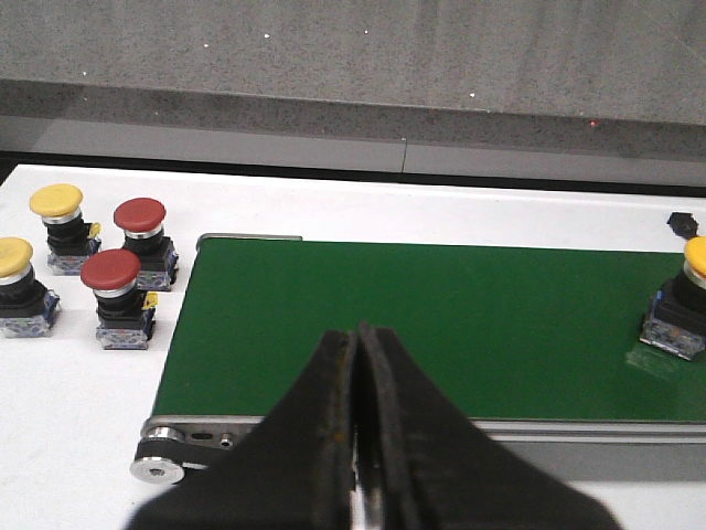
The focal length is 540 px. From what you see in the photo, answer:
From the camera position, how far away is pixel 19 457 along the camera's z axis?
1.130 feet

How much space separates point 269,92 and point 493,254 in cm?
27.7

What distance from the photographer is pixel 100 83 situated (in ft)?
1.730

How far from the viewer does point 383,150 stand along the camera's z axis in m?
0.580

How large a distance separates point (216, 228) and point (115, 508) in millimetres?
263

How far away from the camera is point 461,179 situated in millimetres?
615

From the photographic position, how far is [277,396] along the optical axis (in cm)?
31.4

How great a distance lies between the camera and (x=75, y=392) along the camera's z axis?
38.2 centimetres

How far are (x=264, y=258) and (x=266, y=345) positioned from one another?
3.13 inches

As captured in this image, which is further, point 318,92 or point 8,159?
point 8,159

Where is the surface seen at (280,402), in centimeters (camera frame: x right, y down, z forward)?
(-1.2, 2.6, 8.6)

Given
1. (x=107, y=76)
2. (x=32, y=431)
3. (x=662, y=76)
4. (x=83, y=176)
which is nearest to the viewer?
(x=32, y=431)

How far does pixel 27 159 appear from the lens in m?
0.589

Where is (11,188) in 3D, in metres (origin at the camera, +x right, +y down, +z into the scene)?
(-0.344, -0.052, 0.549)

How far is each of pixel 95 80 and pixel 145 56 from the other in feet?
0.227

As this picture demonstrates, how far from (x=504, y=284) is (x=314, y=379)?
325mm

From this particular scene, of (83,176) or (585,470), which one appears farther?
(83,176)

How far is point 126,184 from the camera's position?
0.568 metres

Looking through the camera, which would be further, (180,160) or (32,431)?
(180,160)

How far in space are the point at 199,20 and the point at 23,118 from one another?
236 millimetres

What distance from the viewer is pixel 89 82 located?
0.527 meters

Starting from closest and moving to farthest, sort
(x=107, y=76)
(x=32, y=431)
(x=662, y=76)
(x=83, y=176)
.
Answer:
(x=32, y=431) < (x=107, y=76) < (x=83, y=176) < (x=662, y=76)

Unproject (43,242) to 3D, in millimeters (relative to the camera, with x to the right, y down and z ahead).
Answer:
(-281, 2, 493)
